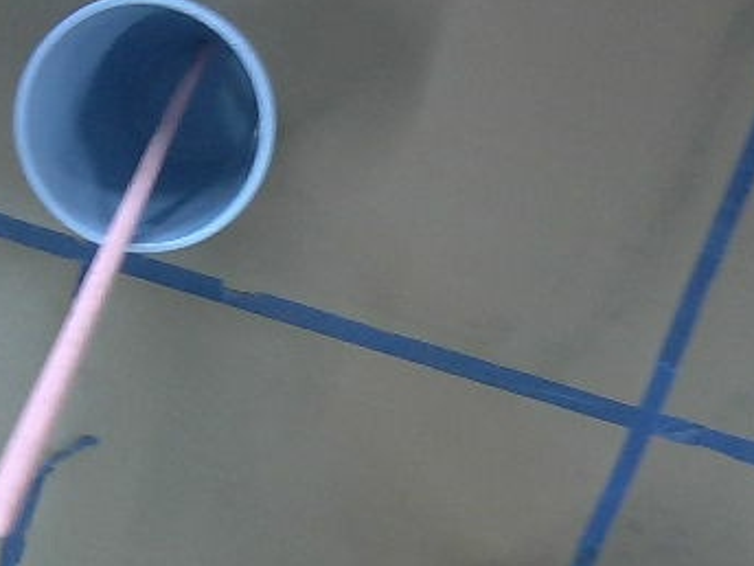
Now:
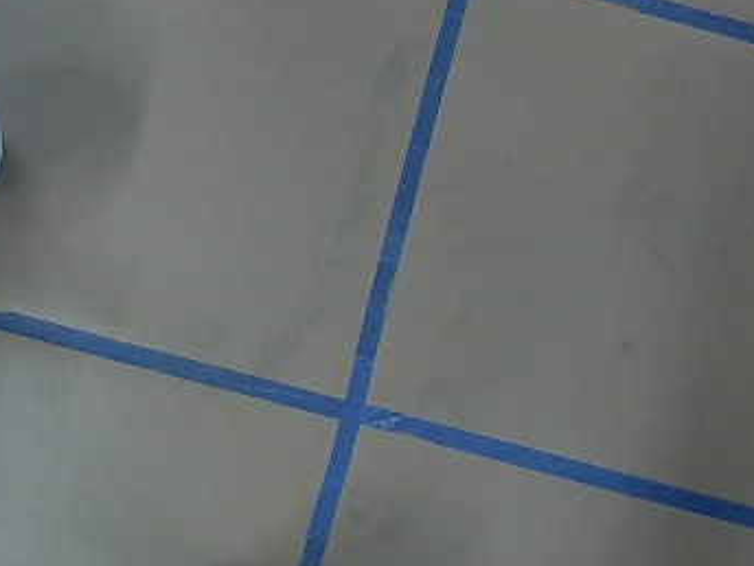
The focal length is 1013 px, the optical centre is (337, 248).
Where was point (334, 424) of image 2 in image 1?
[622, 433]
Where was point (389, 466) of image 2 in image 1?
[678, 479]
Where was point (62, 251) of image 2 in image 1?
[324, 226]
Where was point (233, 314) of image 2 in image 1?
[520, 308]
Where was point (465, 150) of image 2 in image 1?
out of view
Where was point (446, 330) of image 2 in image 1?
out of view
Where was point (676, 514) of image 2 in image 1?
out of view
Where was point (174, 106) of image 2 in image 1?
[467, 53]
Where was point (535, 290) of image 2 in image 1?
out of view
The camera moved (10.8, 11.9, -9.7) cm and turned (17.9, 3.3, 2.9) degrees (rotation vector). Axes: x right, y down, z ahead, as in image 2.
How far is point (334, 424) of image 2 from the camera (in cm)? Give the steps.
Match in image 1: (622, 433)
Lens distortion: small
Without the rotation = (622, 433) rotated by (-17.9, -3.3, -2.9) degrees = (606, 771)
Parallax in y = 771 - 424 = 347 px
Pixels from centre = 771 - 248 = 523 px
Depth = (focal length * move down - pixels from centre * move ahead) / parallax = (1013 * 11.9 - 523 * (-9.7)) / 347 = (12054.7 - (-5073.1)) / 347 = 17127.8 / 347 = 49.4 cm
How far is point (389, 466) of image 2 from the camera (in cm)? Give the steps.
Match in image 1: (678, 479)
Lens distortion: small
Without the rotation = (678, 479) rotated by (-17.9, -3.3, -2.9) degrees = (674, 822)
Parallax in y = 822 - 466 = 356 px
Pixels from centre = 822 - 248 = 574 px
Depth = (focal length * move down - pixels from centre * move ahead) / parallax = (1013 * 11.9 - 574 * (-9.7)) / 356 = (12054.7 - (-5567.8)) / 356 = 17622.5 / 356 = 49.5 cm
